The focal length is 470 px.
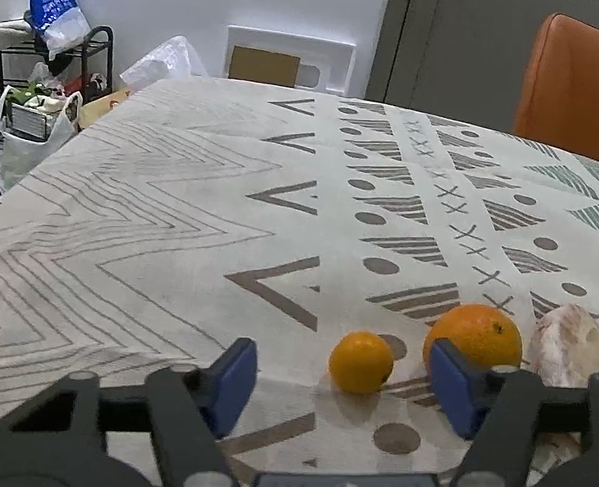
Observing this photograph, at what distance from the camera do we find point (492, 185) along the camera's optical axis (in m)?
0.329

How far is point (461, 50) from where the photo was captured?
57.95 inches

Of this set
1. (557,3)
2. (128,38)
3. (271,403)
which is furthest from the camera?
(128,38)

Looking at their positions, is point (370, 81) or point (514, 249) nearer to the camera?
point (514, 249)

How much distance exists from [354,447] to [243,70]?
1577 mm

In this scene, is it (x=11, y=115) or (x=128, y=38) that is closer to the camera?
(x=11, y=115)

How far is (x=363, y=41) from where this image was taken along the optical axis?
4.941ft

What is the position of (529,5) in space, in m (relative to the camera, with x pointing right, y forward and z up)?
(0.786, 1.337, 0.838)

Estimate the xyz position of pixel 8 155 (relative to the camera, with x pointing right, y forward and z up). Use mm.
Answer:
(-1024, 1380, 296)

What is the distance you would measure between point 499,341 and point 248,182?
0.598 feet

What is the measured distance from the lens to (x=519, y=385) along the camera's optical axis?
89 millimetres

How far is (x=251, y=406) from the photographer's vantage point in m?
0.164

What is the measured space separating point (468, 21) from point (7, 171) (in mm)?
1695

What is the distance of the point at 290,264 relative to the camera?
226 mm

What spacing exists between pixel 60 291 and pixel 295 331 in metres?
0.108

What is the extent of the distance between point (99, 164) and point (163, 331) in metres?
0.151

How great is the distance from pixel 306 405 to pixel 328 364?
0.018 meters

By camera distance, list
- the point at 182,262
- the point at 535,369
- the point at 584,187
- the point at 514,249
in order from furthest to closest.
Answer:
the point at 584,187 > the point at 514,249 > the point at 182,262 > the point at 535,369

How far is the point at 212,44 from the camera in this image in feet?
5.117

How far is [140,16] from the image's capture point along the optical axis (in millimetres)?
1514

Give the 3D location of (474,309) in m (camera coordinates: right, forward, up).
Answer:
(0.071, 0.179, -0.027)

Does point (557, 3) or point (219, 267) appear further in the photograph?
point (557, 3)

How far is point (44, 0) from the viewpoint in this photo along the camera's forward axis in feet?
4.306
